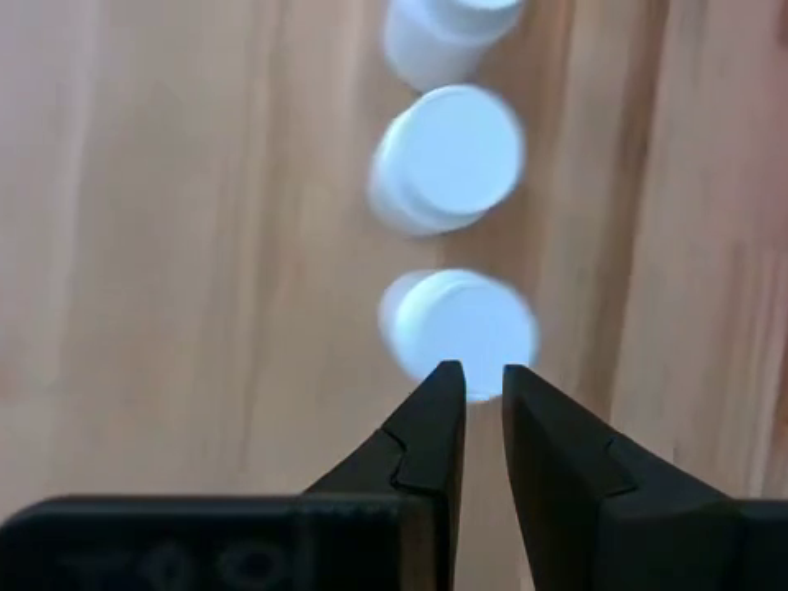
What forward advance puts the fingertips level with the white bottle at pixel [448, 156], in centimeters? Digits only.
5.4
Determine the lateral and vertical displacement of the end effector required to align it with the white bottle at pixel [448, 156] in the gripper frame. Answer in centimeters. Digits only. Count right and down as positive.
-0.8, -4.3
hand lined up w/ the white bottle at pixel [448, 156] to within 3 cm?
No.
